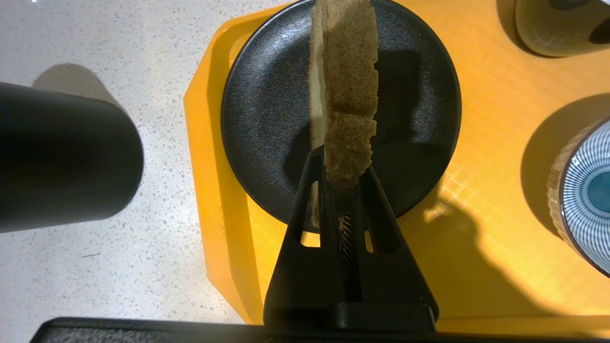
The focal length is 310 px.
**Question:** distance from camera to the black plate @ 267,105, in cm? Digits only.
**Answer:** 28.2

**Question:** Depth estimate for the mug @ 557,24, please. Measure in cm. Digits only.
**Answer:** 20.0

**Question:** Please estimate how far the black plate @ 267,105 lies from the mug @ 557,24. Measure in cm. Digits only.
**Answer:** 22.0

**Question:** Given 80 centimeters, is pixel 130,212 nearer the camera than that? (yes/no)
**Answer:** Yes.

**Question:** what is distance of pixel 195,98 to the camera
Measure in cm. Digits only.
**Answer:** 27.7

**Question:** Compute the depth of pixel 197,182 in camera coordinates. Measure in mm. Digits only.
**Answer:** 278

